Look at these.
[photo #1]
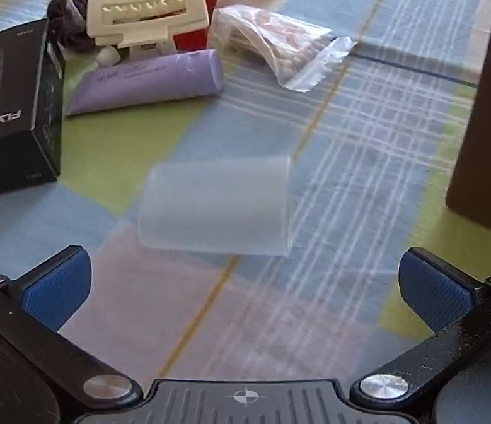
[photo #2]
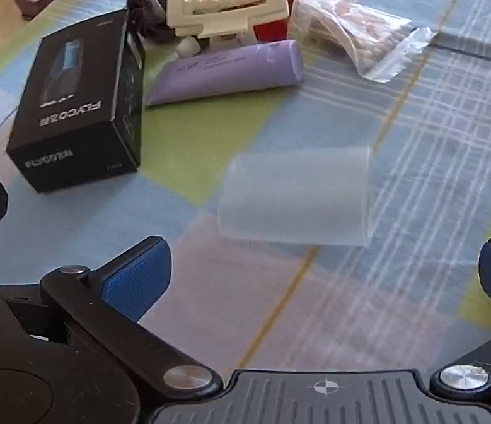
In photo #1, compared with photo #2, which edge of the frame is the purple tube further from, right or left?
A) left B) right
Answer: B
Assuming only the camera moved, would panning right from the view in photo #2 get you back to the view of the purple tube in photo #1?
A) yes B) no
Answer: A
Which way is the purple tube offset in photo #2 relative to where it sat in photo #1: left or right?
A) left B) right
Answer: B
